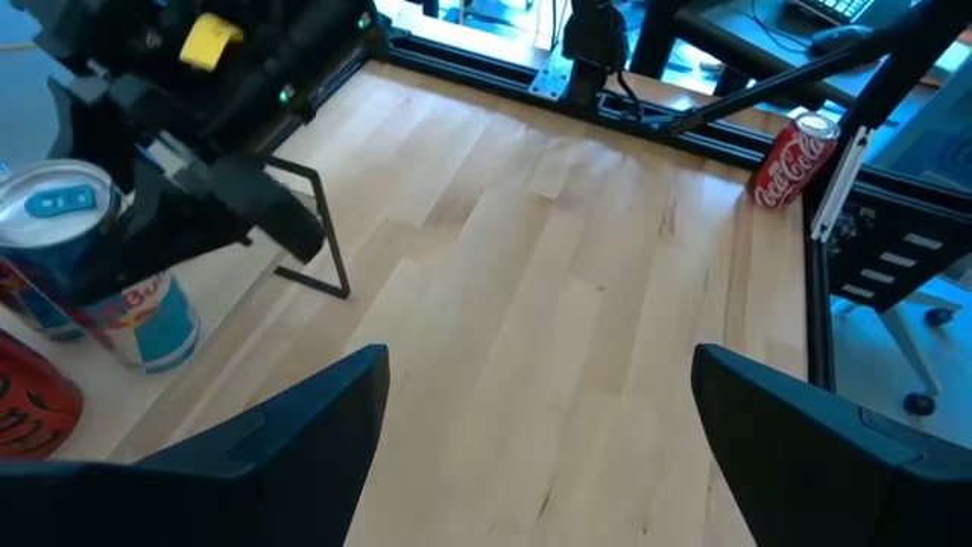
Question: gripper to the blue-and-silver can located at [63, 202] move?? left right up down fwd back
[A] 203 millimetres right, 13 millimetres up, 120 millimetres forward [B] 203 millimetres left, 13 millimetres up, 120 millimetres forward
Answer: B

